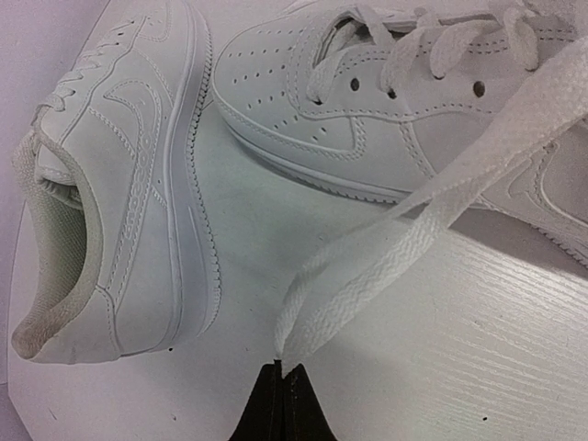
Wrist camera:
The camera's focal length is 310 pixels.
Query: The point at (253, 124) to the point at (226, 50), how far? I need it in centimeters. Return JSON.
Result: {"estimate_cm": 5}
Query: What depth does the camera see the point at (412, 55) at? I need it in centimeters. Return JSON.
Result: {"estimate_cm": 7}
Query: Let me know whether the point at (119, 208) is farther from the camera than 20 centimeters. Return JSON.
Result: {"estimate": false}
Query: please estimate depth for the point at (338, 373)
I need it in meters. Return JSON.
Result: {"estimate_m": 0.15}
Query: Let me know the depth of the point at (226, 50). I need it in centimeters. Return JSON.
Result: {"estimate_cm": 14}
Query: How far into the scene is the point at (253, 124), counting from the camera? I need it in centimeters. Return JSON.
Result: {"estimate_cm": 13}
